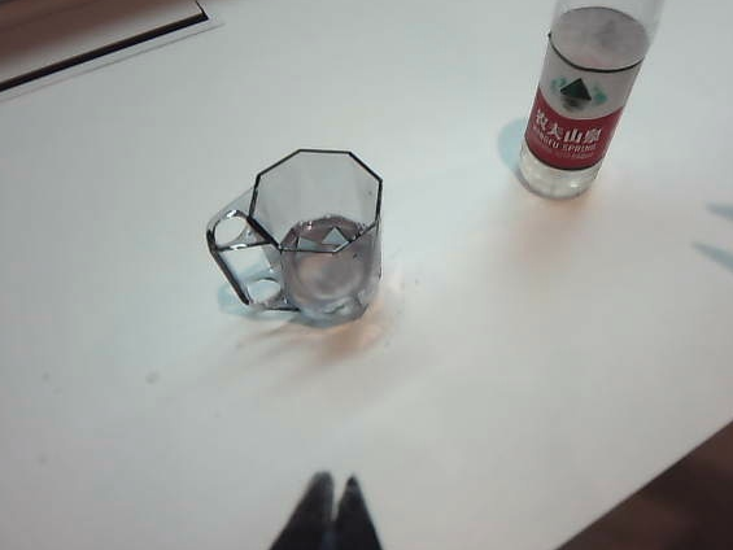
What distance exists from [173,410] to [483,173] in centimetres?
29.7

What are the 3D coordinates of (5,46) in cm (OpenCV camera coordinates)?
(-35.6, -22.7, 59.7)

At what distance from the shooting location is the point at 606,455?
363 millimetres

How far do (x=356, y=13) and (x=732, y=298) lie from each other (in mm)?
439

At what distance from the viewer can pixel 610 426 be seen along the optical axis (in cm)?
37.2

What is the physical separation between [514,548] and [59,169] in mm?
455

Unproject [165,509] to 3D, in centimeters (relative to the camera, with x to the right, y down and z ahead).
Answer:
(-11.9, 13.9, 36.2)

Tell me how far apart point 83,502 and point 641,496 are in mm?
334

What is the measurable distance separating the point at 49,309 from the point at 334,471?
0.24m

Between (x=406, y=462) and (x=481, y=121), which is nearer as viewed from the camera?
(x=406, y=462)

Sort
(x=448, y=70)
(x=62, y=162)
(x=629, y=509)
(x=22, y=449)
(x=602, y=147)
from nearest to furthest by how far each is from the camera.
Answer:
(x=629, y=509)
(x=22, y=449)
(x=602, y=147)
(x=62, y=162)
(x=448, y=70)

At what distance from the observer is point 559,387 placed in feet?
1.27

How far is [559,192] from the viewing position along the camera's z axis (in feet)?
1.52

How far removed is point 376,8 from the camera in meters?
0.61

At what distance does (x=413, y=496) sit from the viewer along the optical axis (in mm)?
357

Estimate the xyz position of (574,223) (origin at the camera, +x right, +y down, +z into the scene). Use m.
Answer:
(0.163, -0.040, 0.456)

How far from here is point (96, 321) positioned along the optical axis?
0.43 m

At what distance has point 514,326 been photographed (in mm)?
412

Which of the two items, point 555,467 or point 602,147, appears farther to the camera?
point 602,147

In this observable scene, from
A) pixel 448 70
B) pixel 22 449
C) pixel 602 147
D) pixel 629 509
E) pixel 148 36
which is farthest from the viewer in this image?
pixel 148 36

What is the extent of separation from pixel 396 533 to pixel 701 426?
0.20 m

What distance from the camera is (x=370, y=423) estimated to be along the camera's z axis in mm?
382

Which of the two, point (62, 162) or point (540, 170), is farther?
point (62, 162)
